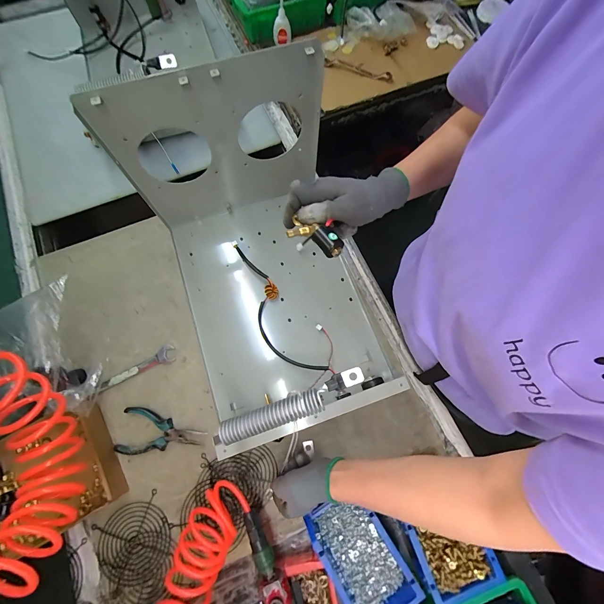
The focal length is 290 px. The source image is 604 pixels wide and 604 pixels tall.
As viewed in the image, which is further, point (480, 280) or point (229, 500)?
point (229, 500)

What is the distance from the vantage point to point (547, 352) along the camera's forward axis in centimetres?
20.5

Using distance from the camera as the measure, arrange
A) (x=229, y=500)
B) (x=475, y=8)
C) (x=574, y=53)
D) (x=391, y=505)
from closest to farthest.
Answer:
(x=574, y=53) → (x=391, y=505) → (x=229, y=500) → (x=475, y=8)

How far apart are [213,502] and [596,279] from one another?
534 millimetres

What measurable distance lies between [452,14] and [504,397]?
3.437ft

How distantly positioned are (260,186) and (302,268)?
0.628ft

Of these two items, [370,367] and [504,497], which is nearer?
[504,497]

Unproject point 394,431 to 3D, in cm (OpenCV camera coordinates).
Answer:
(16.9, 23.6, 53.3)

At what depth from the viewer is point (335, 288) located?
598mm

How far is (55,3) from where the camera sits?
80.9cm

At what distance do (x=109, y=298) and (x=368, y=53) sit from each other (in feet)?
2.862

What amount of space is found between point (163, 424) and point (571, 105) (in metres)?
0.630

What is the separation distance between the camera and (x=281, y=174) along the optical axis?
0.593m

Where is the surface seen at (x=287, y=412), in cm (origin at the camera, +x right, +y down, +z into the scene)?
(-1.9, 14.8, 39.0)

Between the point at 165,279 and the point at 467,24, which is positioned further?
the point at 467,24

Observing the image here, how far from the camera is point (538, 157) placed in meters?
0.202

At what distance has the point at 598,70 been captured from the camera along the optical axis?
171mm

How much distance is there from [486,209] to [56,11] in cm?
125.9

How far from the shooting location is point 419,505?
31.7 cm

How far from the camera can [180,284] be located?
610 millimetres

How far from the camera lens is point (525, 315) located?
215 mm

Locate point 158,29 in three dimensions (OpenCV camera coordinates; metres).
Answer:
(-0.376, -0.712, 0.765)

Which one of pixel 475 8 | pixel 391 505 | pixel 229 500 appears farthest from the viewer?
pixel 475 8
